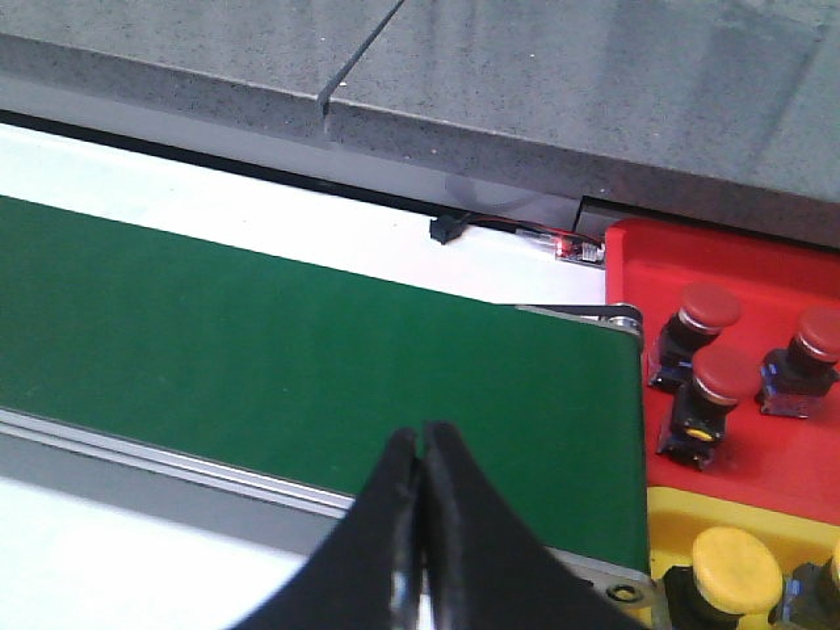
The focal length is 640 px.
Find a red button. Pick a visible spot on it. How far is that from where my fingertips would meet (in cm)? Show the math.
Where the fingertips would meet: at (428, 475), depth ≈ 11.7 cm
Red button: at (710, 305), depth ≈ 40.6 cm
Ahead = object depth − fingertip depth = 40.6 − 11.7 = 28.9 cm
Right of the fingertips ≈ 17.9 cm
Down from the fingertips ≈ -2.9 cm
Straight-line distance = √(ahead² + right² + down²) = √(28.9² + 17.9² + (-2.9)²) = 34.1 cm
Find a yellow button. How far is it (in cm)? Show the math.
Location: (736, 570)
Edges: (693, 570), (780, 570)
Apparent size = 780 − 693 = 87 px
Physical size ≈ 3.8 cm
Distance = focal length × physical size / apparent size = 640 × 3.8 / 87 = 28.0 cm
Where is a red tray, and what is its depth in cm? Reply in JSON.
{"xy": [775, 462], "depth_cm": 41.4}
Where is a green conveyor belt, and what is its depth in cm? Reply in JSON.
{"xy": [278, 366], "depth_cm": 35.1}
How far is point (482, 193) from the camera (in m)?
0.56
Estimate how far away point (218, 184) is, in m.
0.58
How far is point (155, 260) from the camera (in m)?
0.40
